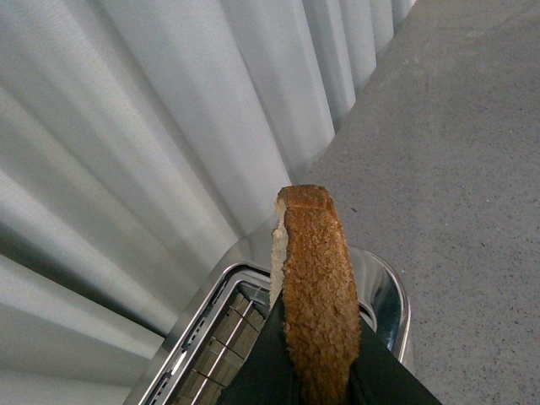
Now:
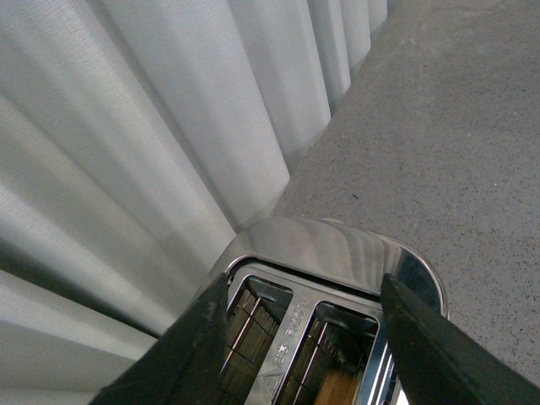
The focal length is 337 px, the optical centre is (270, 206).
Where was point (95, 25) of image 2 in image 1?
[115, 62]
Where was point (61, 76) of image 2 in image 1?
[85, 105]
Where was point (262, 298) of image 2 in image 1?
[254, 302]
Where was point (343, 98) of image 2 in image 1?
[348, 115]
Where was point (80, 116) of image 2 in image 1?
[100, 138]
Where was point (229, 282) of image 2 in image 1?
[224, 286]
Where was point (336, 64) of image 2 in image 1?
[339, 84]
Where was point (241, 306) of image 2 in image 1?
[234, 308]
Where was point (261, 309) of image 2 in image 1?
[254, 312]
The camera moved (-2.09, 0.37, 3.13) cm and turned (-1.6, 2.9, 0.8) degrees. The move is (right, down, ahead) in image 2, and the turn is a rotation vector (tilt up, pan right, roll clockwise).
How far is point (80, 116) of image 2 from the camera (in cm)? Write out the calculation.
Match in image 1: (100, 138)
Lens distortion: small
Corrected for the turn = (100, 138) rotated by (1.6, -2.9, -0.8) degrees = (76, 129)
Shift in y = 129 - 116 = 13 px
Pixels from centre = 129 - 206 = -77 px
Depth = (focal length · move down - pixels from centre · move ahead) / shift = (337 · 0.37 - (-77) · 3.13) / 13 = (124.69 - (-241.01)) / 13 = 365.7 / 13 = 28.1 cm
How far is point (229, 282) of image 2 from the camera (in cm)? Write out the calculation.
Match in image 1: (224, 286)
Lens distortion: small
Corrected for the turn = (224, 286) rotated by (1.6, -2.9, -0.8) degrees = (208, 277)
Shift in x = 208 - 229 = -21 px
Pixels from centre = 208 - 270 = -62 px
Depth = (focal length · move right - pixels from centre · move ahead) / shift = (337 · (-2.09) - (-62) · 3.13) / (-21) = (-704.33 - (-194.06)) / (-21) = -510.27 / (-21) = 24.3 cm
